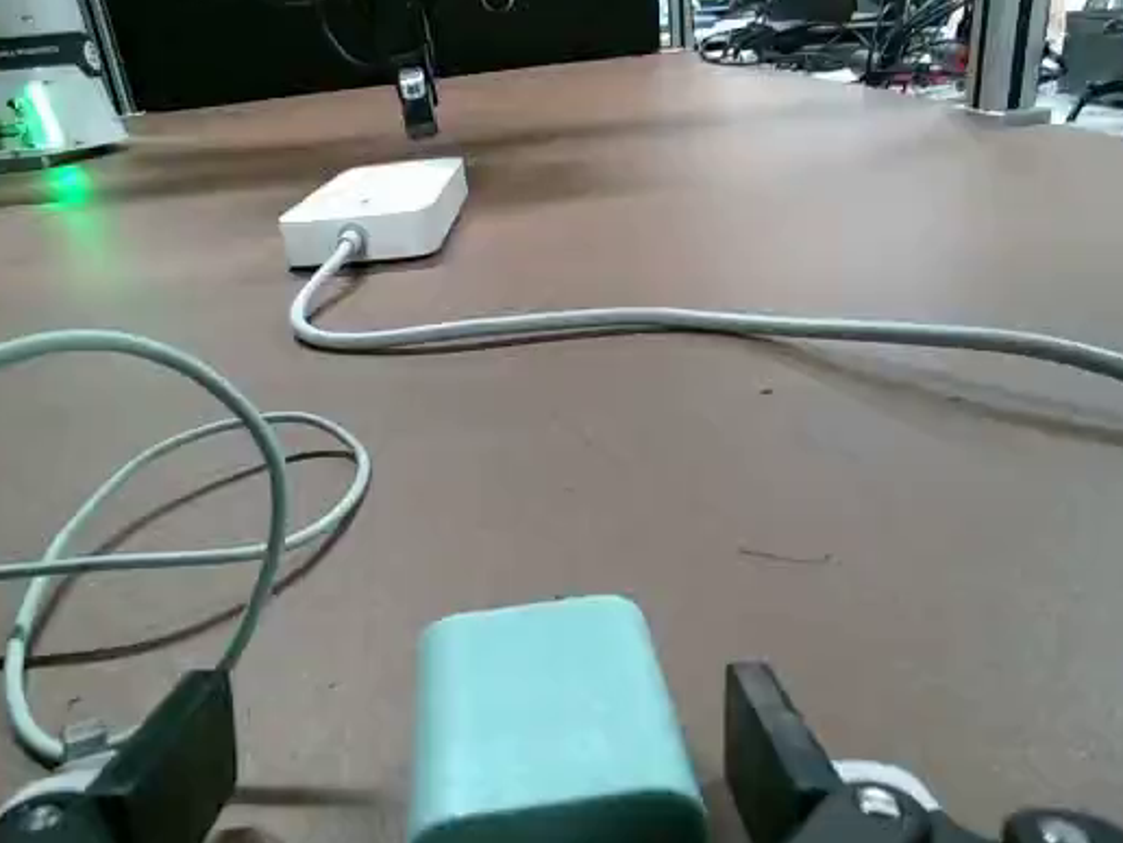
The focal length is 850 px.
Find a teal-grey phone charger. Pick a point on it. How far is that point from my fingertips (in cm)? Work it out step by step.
Where the fingertips would meet: pixel (485, 676), depth ≈ 15.6 cm
Teal-grey phone charger: pixel (551, 756), depth ≈ 11.8 cm
Forward = object depth − fingertip depth = 11.8 − 15.6 = -3.8 cm
Right of the fingertips ≈ 1.1 cm
Down from the fingertips ≈ -0.2 cm
Distance = √(forward² + right² + down²) = √((-3.8)² + 1.1² + (-0.2)²) = 4.0 cm
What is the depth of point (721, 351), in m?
0.307
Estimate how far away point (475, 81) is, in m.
1.565
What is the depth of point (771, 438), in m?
0.245
